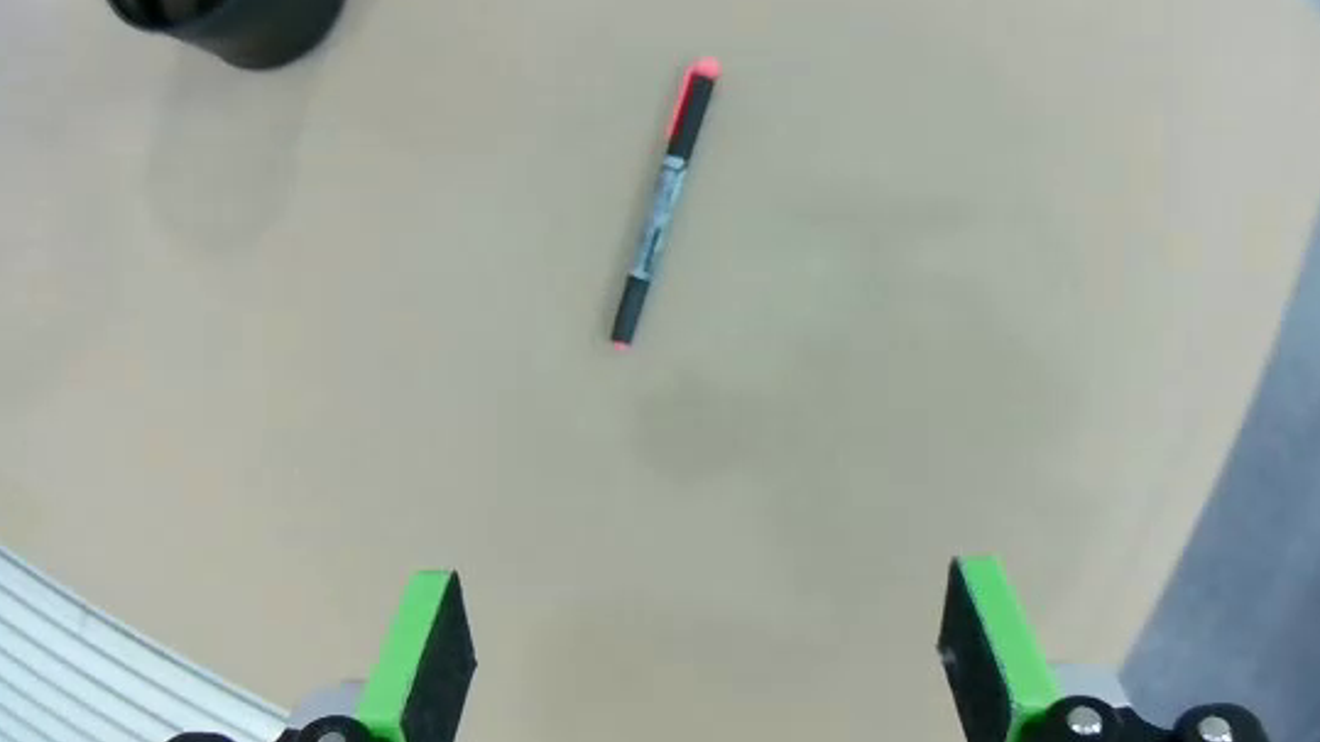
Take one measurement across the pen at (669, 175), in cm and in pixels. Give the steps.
Real size: about 13.3 cm
Edges: (615, 345), (706, 60)
Apparent size = sqrt((706 - 615)^2 + (345 - 60)^2) = 299 px
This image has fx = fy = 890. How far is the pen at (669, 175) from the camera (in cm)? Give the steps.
Distance = focal length * real size / apparent size = 890 * 13.3 / 299 = 39.6 cm
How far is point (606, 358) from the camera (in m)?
0.403
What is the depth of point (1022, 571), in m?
0.428
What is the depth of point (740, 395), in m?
0.409
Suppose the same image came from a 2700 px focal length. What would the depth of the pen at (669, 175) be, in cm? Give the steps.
Distance = focal length * real size / apparent size = 2700 * 13.3 / 299 = 120.1 cm
